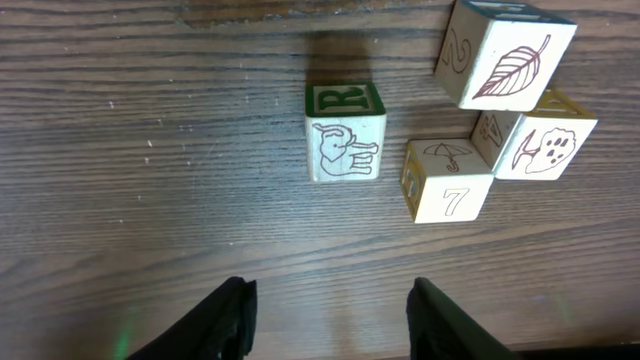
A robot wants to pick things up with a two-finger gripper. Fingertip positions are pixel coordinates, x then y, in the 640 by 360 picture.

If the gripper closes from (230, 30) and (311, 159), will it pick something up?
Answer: No

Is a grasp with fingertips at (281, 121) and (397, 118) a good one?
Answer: Yes

